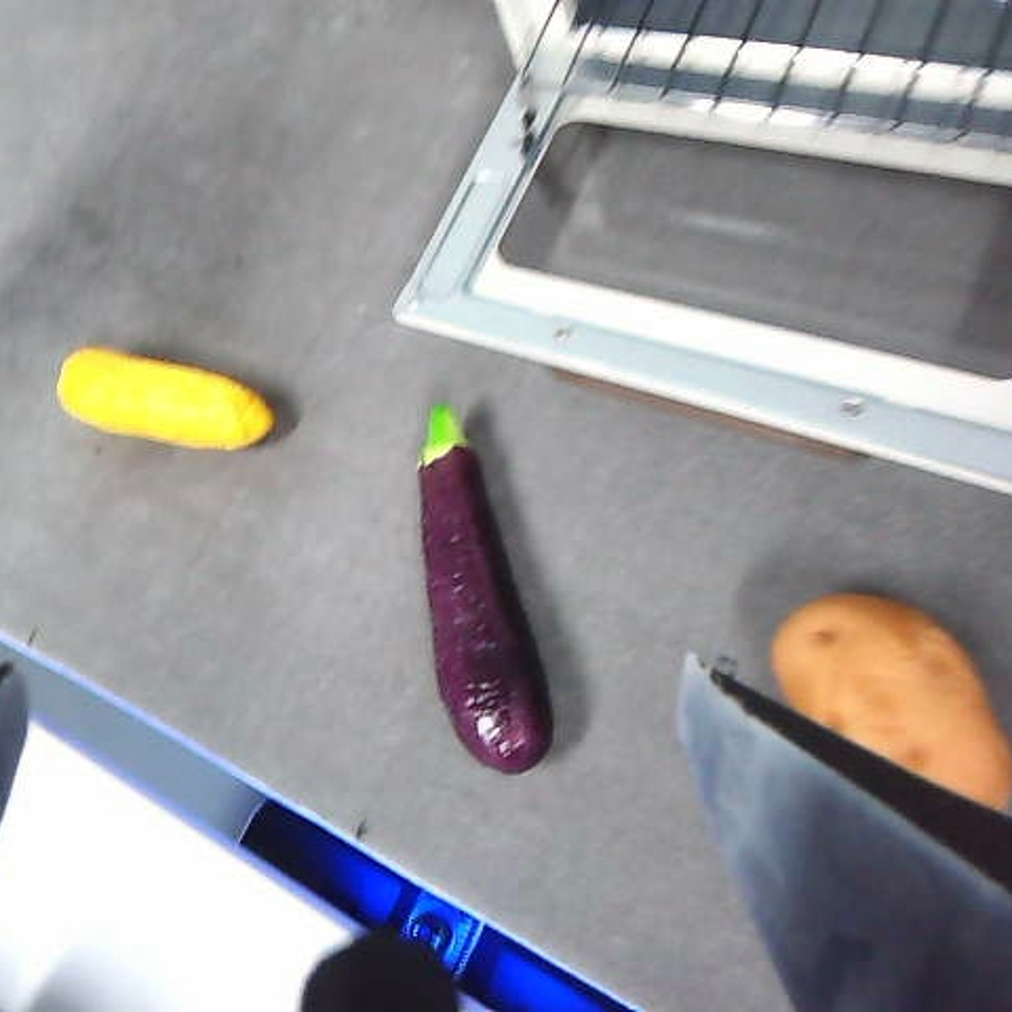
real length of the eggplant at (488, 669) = 157 mm
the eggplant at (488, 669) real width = 38 mm
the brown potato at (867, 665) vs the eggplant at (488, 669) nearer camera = the brown potato
